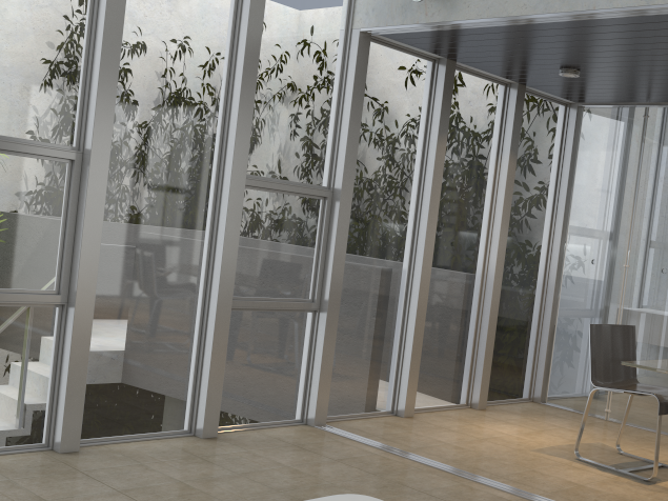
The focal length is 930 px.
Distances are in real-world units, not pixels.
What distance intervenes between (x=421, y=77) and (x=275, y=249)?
1813mm

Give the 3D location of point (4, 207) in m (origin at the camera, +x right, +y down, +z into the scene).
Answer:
(-1.66, -0.21, 4.88)

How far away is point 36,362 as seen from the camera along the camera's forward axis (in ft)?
16.6

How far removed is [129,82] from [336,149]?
5.17 feet

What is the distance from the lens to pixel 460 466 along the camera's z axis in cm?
565

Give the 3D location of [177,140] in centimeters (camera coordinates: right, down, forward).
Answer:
(-90, -64, 553)

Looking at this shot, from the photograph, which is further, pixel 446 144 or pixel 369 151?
pixel 446 144

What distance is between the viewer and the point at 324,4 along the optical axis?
619 cm

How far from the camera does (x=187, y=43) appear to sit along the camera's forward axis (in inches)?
217

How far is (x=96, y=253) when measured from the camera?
5119 millimetres

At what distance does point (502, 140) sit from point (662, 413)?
9.11ft

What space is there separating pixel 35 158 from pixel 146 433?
1.72 meters

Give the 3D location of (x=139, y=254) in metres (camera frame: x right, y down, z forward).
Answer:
(-1.10, 0.02, 5.43)

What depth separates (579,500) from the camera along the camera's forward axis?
16.9 feet

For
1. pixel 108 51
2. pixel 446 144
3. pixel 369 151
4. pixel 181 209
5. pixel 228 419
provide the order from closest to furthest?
pixel 108 51 < pixel 181 209 < pixel 228 419 < pixel 369 151 < pixel 446 144

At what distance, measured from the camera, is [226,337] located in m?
5.77

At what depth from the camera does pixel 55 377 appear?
16.9 feet

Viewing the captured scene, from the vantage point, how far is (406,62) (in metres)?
6.77

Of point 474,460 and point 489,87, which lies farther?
point 489,87

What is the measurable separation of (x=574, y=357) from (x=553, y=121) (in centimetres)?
208

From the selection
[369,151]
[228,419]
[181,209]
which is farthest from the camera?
[369,151]

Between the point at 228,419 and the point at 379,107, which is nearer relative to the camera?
the point at 228,419

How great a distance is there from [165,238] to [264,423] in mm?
1470
